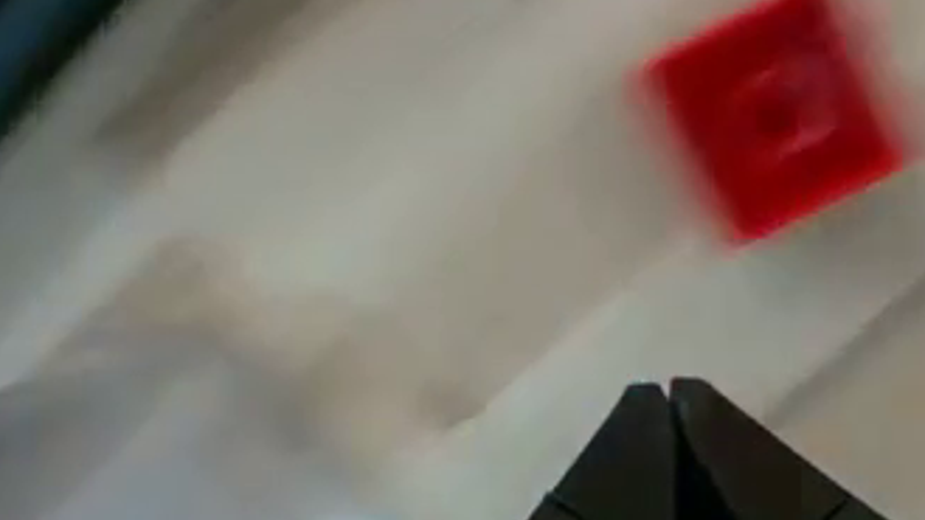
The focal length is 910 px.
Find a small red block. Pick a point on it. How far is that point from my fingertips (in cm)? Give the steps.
Where the fingertips would meet: pixel (668, 418), depth ~ 11.0 cm
Small red block: pixel (780, 105), depth ~ 15.0 cm
Forward = object depth - fingertip depth = 15.0 - 11.0 = 4.0 cm
Right of the fingertips ~ 2.2 cm
Down from the fingertips ~ -4.4 cm
Distance = sqrt(forward**2 + right**2 + down**2) = sqrt(4.0**2 + 2.2**2 + (-4.4)**2) = 6.3 cm
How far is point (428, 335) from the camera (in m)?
0.175
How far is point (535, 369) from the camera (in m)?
0.175
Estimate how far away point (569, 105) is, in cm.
16.1
